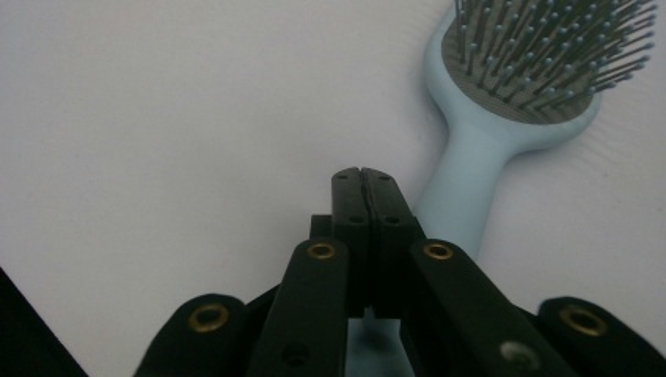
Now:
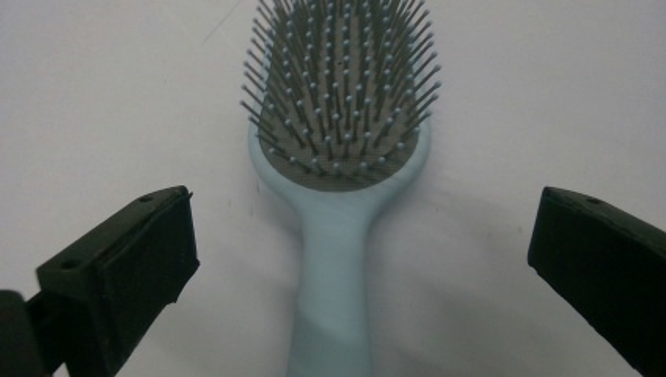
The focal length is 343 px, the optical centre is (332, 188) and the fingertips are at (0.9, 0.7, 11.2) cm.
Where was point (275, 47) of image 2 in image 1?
out of view
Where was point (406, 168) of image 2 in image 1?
[570, 123]
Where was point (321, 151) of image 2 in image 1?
[499, 75]
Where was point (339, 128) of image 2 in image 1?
[526, 65]
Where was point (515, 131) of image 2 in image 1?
out of view
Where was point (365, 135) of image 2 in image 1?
[546, 80]
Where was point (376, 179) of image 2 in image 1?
[538, 120]
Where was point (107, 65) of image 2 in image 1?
out of view
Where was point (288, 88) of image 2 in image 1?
[489, 8]
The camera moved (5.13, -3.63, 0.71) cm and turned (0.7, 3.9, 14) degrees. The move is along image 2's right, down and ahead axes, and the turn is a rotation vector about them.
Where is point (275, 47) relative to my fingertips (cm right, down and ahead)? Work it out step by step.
In image 1: out of view, so can't triangulate
Estimated depth ≈ 11.8 cm
Right of the camera = (x − centre x) × depth ÷ focal length = (275 − 332) × 11.8 ÷ 343 = -2.0 cm
Down from the camera = (y − centre y) × depth ÷ focal length = (47 − 188) × 11.8 ÷ 343 = -4.9 cm
From the fingertips = (right, down, depth) − fingertips = (-2.0, -4.9, 11.8) − (0.9, 0.7, 11.2) = (-2.9, -5.6, 0.6) cm
Between the fingers? no
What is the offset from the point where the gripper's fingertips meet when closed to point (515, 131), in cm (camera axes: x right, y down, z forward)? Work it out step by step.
In image 1: out of view, so can't triangulate
Estimated depth ≈ 14.7 cm
Right of the camera = (x − centre x) × depth ÷ focal length = (515 − 332) × 14.7 ÷ 343 = 7.8 cm
Down from the camera = (y − centre y) × depth ÷ focal length = (131 − 188) × 14.7 ÷ 343 = -2.4 cm
From the fingertips = (right, down, depth) − fingertips = (7.8, -2.4, 14.7) − (0.9, 0.7, 11.2) = (6.9, -3.1, 3.5) cm
Between the fingers? no
